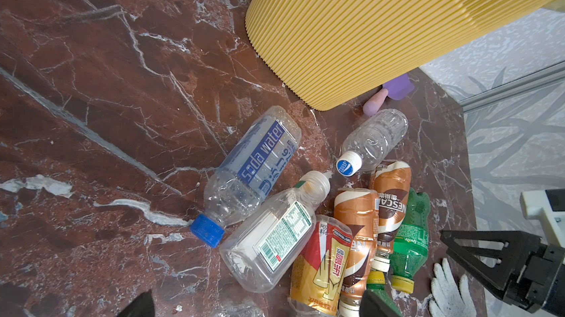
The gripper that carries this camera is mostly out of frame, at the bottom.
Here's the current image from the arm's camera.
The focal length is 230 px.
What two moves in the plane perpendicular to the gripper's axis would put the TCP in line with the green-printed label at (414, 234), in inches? Right: 10.0 inches; down: 5.8 inches.
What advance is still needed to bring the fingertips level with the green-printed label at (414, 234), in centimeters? Around 21.7 centimeters.
